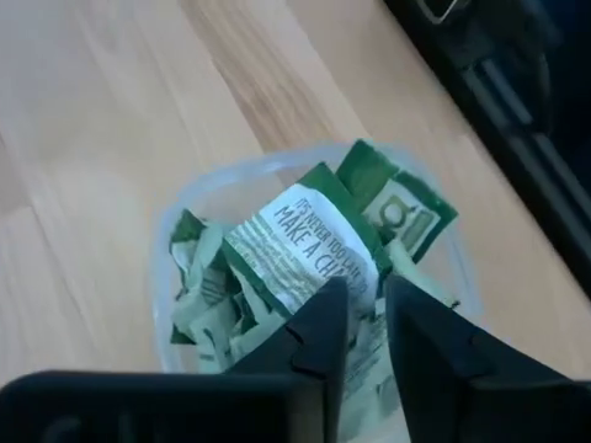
1. Depth to the surface at (576, 265), please. I need it in cm.
17.5
2. depth from camera for the surface at (400, 126)
I need it in cm.
18.6
3. The surface at (95, 197) and the surface at (416, 202): which of them is farther from the lens?
surface at (95, 197)
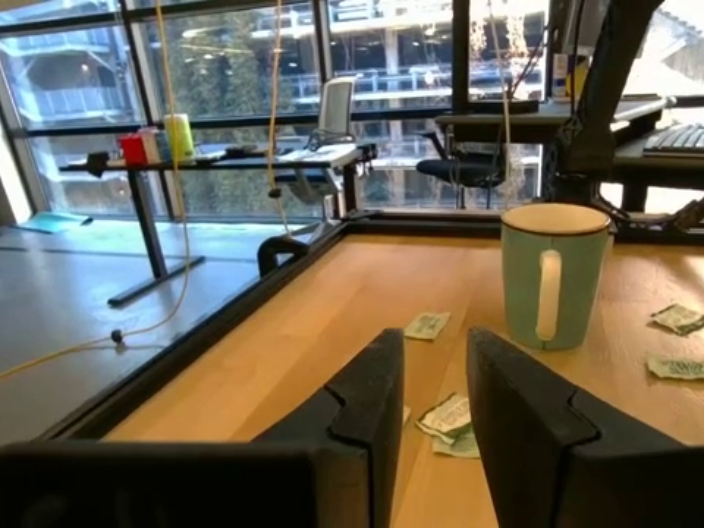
4. Depth to the surface at (377, 398), please. I need it in cm.
7.1
5. depth from camera for the surface at (321, 470)
I need it in cm.
3.6
6. The surface at (703, 404) and the surface at (398, 160): which of them is farther from the lens?
surface at (398, 160)
